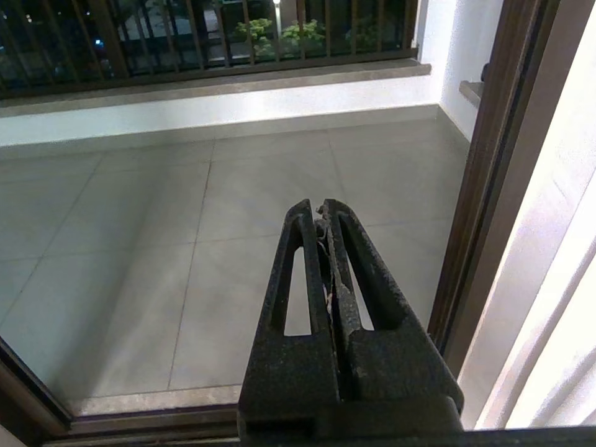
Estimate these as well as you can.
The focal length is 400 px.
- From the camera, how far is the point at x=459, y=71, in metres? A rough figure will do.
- Looks like 2.00 m.
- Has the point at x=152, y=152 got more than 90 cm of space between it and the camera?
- Yep.
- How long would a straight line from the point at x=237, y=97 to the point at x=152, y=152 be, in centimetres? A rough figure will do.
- Approximately 54 cm.
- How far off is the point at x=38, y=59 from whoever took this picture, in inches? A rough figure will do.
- Its depth is about 84 in.
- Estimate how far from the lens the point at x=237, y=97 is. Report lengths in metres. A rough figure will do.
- Close to 2.17 m.
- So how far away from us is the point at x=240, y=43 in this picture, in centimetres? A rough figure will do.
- I'd estimate 219 cm.
